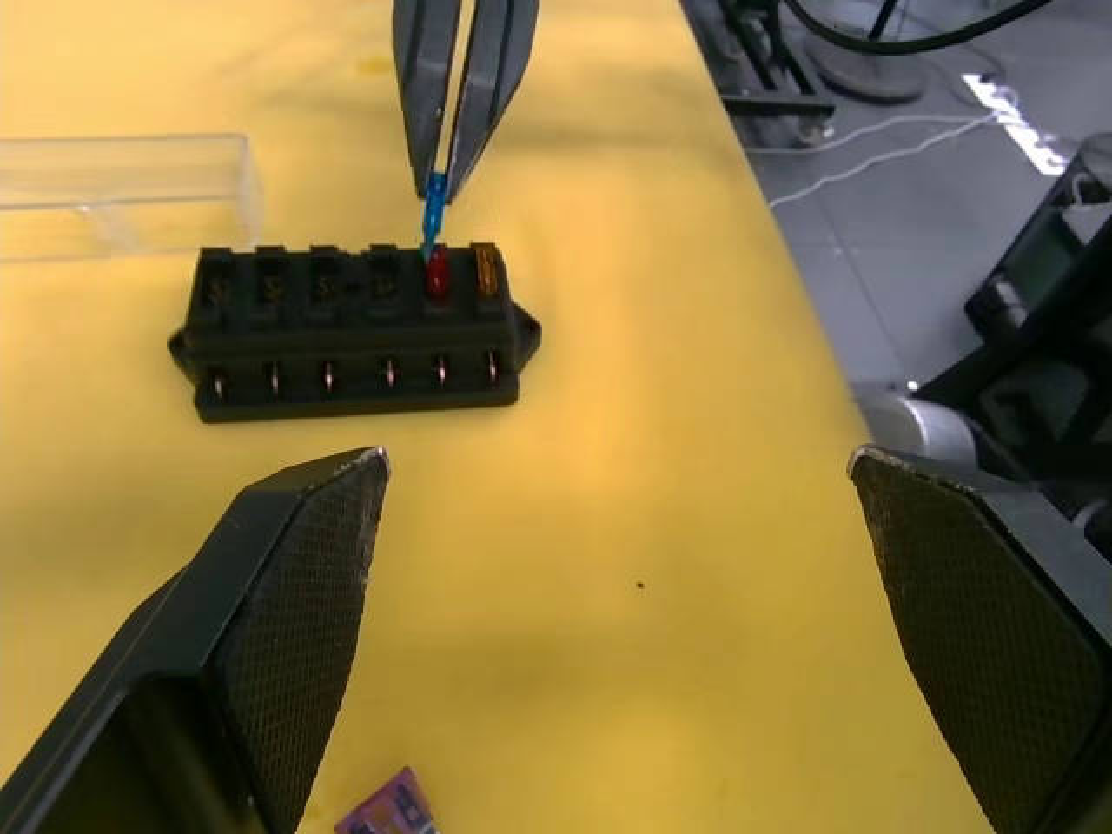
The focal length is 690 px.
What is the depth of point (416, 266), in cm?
19.8
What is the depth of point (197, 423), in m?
0.199
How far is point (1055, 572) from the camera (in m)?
0.063
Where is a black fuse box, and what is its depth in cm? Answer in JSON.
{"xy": [322, 330], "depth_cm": 18.2}
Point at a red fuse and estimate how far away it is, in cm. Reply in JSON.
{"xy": [438, 282], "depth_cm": 19.2}
